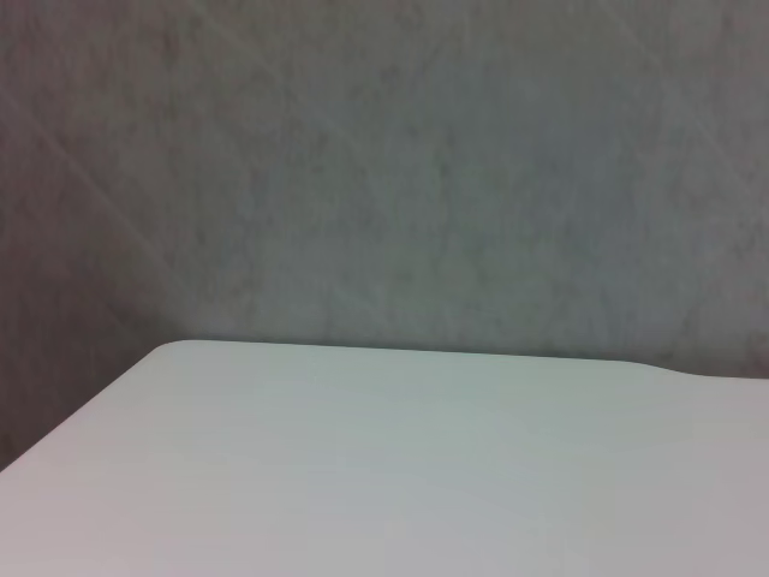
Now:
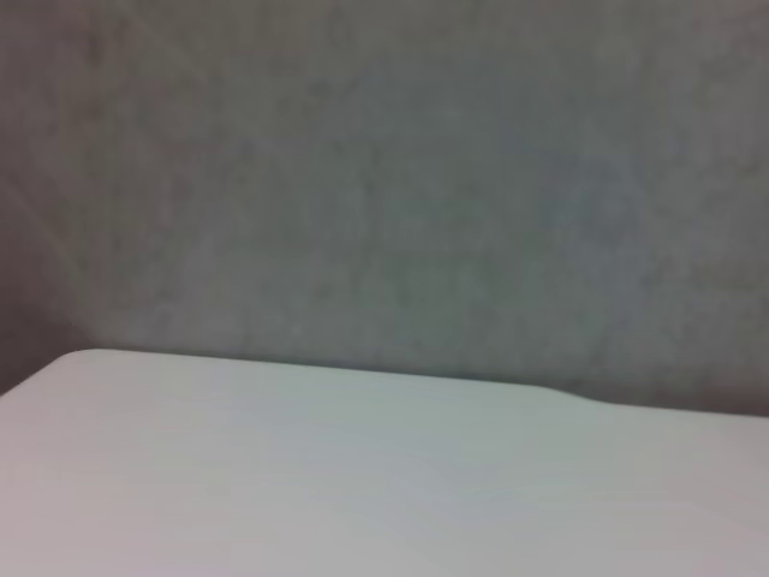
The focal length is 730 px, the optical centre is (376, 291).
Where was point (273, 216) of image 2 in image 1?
[349, 202]
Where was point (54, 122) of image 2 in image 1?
[135, 122]
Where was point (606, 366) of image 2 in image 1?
[696, 335]
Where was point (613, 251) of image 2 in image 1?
[700, 218]
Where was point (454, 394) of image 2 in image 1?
[540, 371]
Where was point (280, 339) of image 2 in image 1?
[362, 323]
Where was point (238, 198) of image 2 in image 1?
[315, 186]
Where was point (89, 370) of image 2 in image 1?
[182, 360]
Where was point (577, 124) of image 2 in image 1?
[658, 88]
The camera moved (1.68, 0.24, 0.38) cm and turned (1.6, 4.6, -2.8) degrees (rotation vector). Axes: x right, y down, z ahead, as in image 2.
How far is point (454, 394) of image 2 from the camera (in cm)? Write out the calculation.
Match in image 1: (540, 371)
Lens distortion: small
With the camera's turn undone = (540, 371) rotated by (-1.6, -4.6, 2.8) degrees = (475, 397)
Parallax in x = 475 − 454 = 21 px
Pixels from centre = 475 − 376 = 99 px
Depth = (focal length × move right − pixels from centre × move ahead) ÷ parallax = (730 × 1.68 − 99 × 0.38) ÷ 21 = (1226.4 − 37.62) ÷ 21 = 1188.78 ÷ 21 = 56.6 cm
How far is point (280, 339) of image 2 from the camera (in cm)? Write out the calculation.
Match in image 1: (362, 323)
Lens distortion: small
With the camera's turn undone = (362, 323) rotated by (-1.6, -4.6, 2.8) degrees = (301, 341)
Parallax in x = 301 − 280 = 21 px
Pixels from centre = 301 − 376 = -75 px
Depth = (focal length × move right − pixels from centre × move ahead) ÷ parallax = (730 × 1.68 − (-75) × 0.38) ÷ 21 = (1226.4 − (-28.5)) ÷ 21 = 1254.9 ÷ 21 = 59.8 cm
